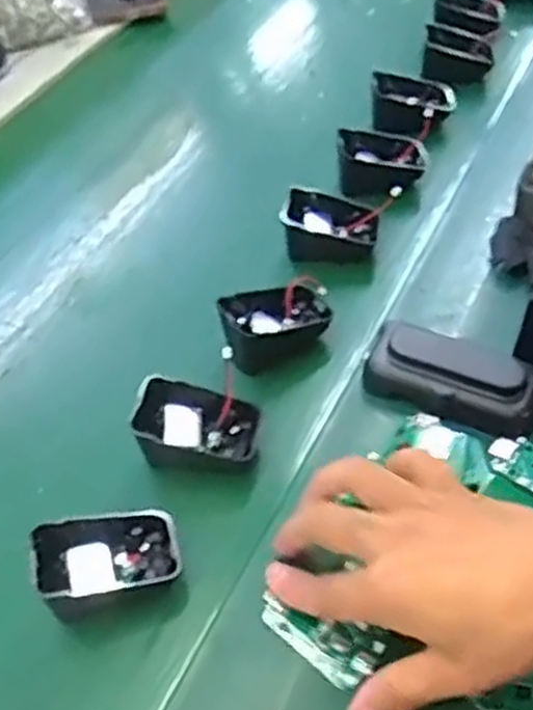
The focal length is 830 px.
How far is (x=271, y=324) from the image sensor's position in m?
0.537

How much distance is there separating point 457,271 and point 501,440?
0.152 meters

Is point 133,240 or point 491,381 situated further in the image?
point 133,240

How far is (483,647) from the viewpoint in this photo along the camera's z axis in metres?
0.325

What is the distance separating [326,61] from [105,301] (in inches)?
13.52

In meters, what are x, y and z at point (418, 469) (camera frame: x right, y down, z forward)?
(0.074, 0.056, 0.392)

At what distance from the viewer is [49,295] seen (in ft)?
1.978

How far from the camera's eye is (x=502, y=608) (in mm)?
320

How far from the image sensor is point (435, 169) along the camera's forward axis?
66.7 centimetres

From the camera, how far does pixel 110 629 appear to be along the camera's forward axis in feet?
1.389

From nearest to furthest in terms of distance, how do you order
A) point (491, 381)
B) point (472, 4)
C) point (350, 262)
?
1. point (491, 381)
2. point (350, 262)
3. point (472, 4)

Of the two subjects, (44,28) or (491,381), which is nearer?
(491,381)

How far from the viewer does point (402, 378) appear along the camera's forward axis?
48.6 cm

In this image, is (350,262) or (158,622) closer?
(158,622)

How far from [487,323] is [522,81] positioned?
1.099 feet

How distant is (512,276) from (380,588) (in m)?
0.293

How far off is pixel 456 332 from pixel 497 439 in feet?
0.273

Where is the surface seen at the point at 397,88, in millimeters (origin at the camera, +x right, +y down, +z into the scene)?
(111, -223, 704)

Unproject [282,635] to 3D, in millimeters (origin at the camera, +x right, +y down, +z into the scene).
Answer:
(8, 137, 396)

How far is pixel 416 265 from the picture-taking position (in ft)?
1.934

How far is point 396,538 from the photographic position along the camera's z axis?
35.2 centimetres

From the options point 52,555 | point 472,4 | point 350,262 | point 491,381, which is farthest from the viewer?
point 472,4

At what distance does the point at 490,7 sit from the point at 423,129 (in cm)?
23.4
